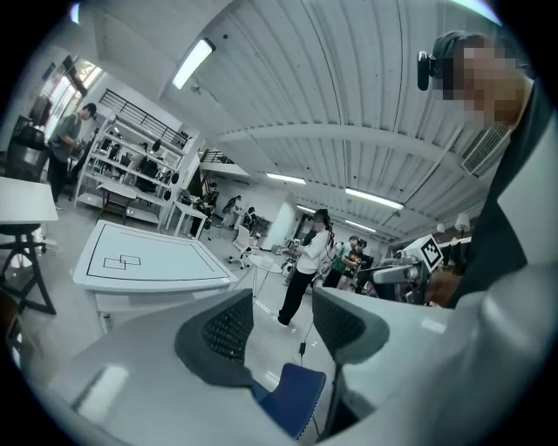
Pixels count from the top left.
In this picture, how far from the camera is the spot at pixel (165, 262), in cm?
54 cm.

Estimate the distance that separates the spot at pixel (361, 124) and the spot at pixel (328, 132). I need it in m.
0.48 m.

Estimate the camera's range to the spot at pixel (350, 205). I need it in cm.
398 cm.

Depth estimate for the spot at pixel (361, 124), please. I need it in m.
1.34 m.

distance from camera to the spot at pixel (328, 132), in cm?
162 cm.

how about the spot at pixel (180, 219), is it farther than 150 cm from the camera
Yes.

